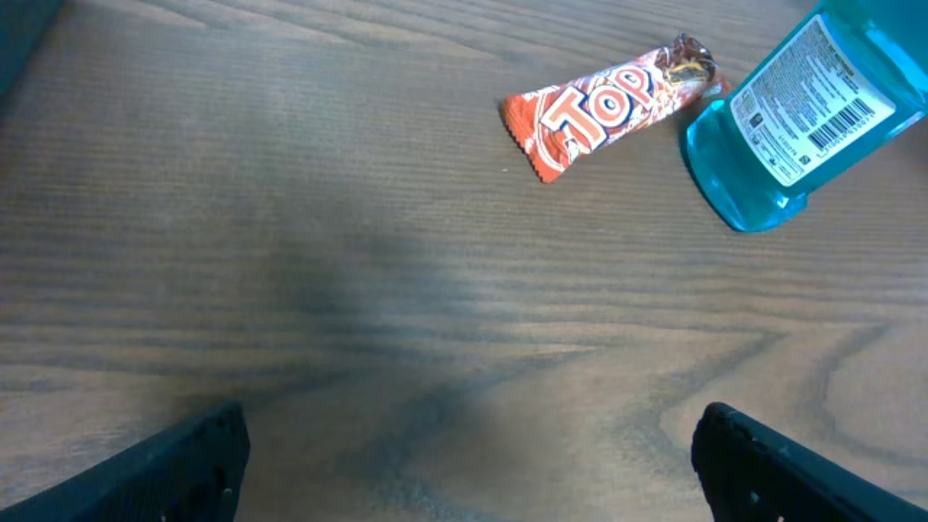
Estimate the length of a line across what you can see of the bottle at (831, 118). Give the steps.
Real size ≈ 6.6 cm
Opposite edges: (777, 47), (861, 158)
Size in the image = √((861 − 777)² + (158 − 47)²) = 139 px
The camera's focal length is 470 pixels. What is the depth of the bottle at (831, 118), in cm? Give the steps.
Depth = focal length × real size ÷ size in the image = 470 × 6.6 ÷ 139 = 22.3 cm
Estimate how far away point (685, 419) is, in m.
0.209
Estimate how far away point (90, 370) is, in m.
0.159
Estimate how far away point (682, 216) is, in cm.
26.6
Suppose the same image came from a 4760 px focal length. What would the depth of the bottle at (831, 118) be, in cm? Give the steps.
Depth = focal length × real size ÷ size in the image = 4760 × 6.6 ÷ 139 = 226.0 cm
